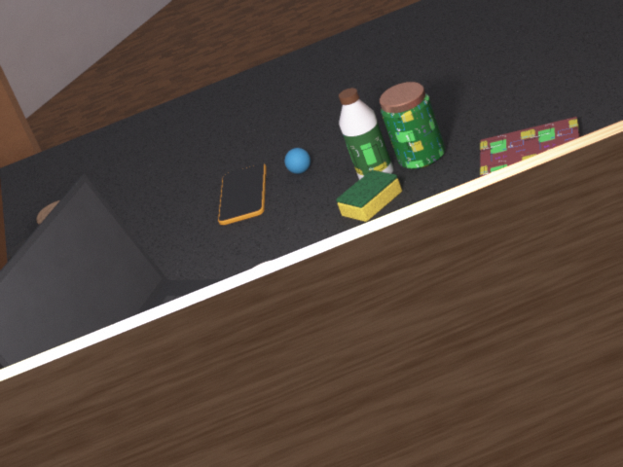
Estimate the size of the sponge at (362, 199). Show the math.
Real size ≈ 10.0 cm
Endpoints: (344, 215), (394, 174)
Apparent size = √((394 − 344)² + (215 − 174)²) = 65 px
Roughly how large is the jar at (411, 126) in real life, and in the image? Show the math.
Real size ≈ 13.7 cm
Endpoints: (397, 84), (426, 166)
Apparent size = √((426 − 397)² + (166 − 84)²) = 87 px
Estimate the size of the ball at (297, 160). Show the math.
Real size ≈ 4.2 cm
Endpoints: (297, 148), (297, 173)
Apparent size = 173 − 148 = 25 px
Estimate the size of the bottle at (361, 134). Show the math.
Real size ≈ 13.6 cm
Endpoints: (346, 90), (374, 169)
Apparent size = √((374 − 346)² + (169 − 90)²) = 84 px
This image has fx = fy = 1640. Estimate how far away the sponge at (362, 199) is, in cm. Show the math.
Depth = focal length × real size / apparent size = 1640 × 10.0 / 65 = 252.3 cm
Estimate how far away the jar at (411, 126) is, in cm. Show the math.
Depth = focal length × real size / apparent size = 1640 × 13.7 / 87 = 258.3 cm
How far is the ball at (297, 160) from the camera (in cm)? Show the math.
Depth = focal length × real size / apparent size = 1640 × 4.2 / 25 = 275.5 cm
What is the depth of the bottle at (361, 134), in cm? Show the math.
Depth = focal length × real size / apparent size = 1640 × 13.6 / 84 = 265.5 cm
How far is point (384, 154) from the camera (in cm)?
262.1
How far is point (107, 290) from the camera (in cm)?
246.1
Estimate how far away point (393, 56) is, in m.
2.99
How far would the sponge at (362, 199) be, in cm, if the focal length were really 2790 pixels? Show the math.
Depth = focal length × real size / apparent size = 2790 × 10.0 / 65 = 429.2 cm
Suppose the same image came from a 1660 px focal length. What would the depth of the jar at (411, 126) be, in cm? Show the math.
Depth = focal length × real size / apparent size = 1660 × 13.7 / 87 = 261.4 cm
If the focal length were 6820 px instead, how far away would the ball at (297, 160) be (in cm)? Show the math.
Depth = focal length × real size / apparent size = 6820 × 4.2 / 25 = 1145.8 cm
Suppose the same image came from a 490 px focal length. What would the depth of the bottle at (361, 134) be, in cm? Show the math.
Depth = focal length × real size / apparent size = 490 × 13.6 / 84 = 79.3 cm
